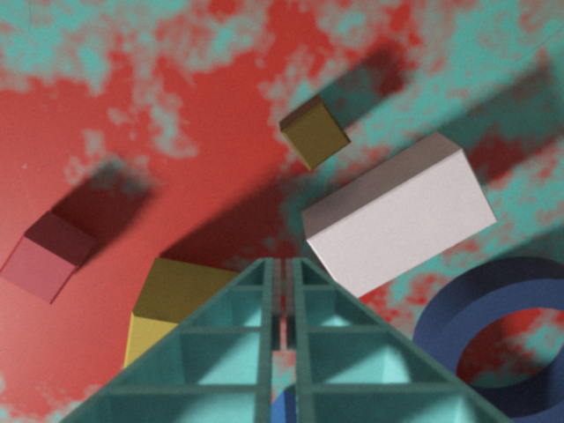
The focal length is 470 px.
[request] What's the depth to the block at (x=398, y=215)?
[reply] From the viewpoint of this photo, the block at (x=398, y=215) is 0.209 m away.
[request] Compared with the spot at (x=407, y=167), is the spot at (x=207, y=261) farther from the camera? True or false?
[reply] true
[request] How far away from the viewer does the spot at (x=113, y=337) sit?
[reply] The spot at (x=113, y=337) sits 0.269 m from the camera.
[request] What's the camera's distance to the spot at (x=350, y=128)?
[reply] From the viewpoint of this photo, the spot at (x=350, y=128) is 0.227 m away.
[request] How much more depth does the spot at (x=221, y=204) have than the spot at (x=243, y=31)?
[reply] The depth of the spot at (x=221, y=204) exceeds that of the spot at (x=243, y=31) by 0.032 m.
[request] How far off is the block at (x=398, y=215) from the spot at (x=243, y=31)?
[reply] The distance from the spot at (x=243, y=31) to the block at (x=398, y=215) is 0.107 m.
